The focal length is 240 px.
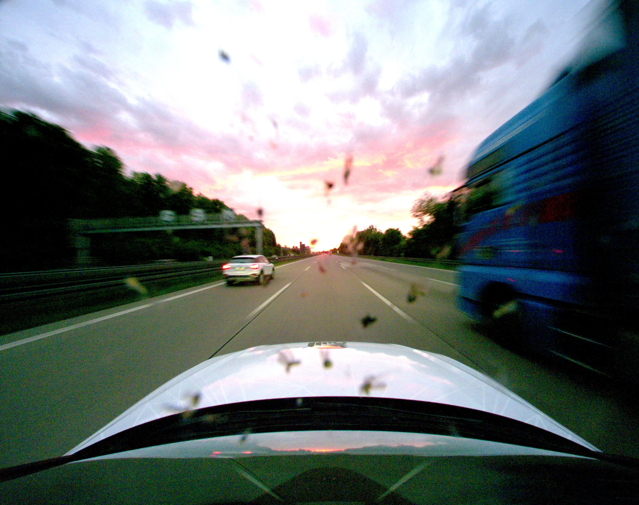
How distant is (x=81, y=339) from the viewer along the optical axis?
435 cm

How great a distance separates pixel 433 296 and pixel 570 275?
550 centimetres

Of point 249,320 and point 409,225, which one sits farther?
point 409,225

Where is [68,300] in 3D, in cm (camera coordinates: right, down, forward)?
(-788, 150, 737)

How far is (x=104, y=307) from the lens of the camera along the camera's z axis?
702 centimetres

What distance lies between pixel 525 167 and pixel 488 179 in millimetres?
450

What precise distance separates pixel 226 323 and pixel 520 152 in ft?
19.6

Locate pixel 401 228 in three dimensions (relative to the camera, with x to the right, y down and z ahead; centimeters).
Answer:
(1677, -480, 5195)

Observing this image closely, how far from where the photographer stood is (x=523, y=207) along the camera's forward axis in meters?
3.29

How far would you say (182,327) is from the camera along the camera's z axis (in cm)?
502

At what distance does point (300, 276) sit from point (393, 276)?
5.83m

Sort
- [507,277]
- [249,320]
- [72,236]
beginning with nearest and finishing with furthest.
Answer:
1. [507,277]
2. [249,320]
3. [72,236]

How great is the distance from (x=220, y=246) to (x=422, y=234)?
63.7 metres

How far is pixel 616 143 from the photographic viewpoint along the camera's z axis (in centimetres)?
224

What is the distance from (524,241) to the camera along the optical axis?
330 cm

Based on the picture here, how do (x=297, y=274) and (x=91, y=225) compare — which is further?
(x=91, y=225)

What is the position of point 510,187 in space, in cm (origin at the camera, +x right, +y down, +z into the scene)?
(285, -96, 365)

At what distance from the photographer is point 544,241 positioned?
2.97 m

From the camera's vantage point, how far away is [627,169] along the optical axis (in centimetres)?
216

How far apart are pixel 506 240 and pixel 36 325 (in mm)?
9519

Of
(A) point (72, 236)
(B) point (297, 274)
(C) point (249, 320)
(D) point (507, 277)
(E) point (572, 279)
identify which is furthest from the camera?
(A) point (72, 236)

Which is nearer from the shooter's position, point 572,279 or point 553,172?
point 572,279

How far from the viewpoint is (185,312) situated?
6247mm
